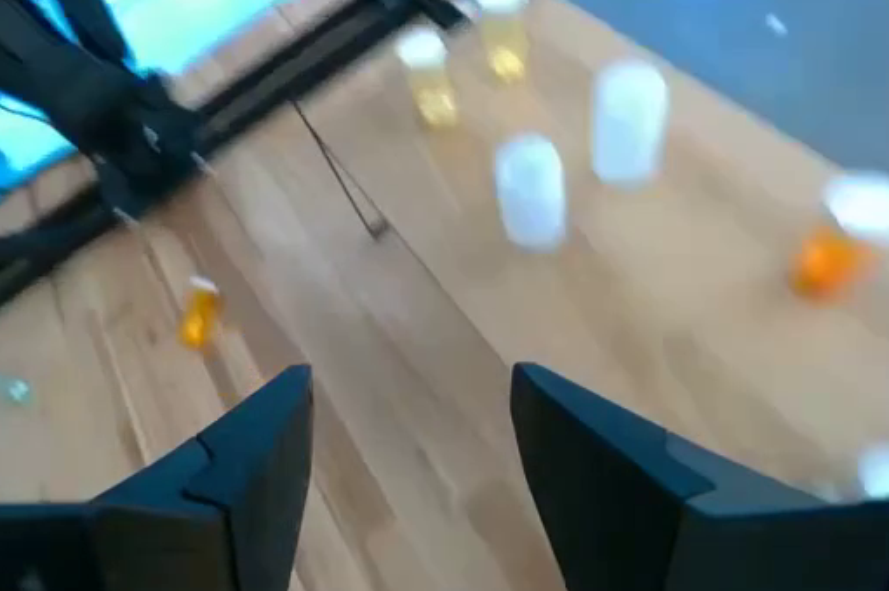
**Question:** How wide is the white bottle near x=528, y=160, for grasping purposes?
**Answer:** 0.032 m

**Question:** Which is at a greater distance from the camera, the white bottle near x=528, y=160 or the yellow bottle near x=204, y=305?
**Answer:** the yellow bottle

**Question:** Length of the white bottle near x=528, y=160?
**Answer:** 0.061 m

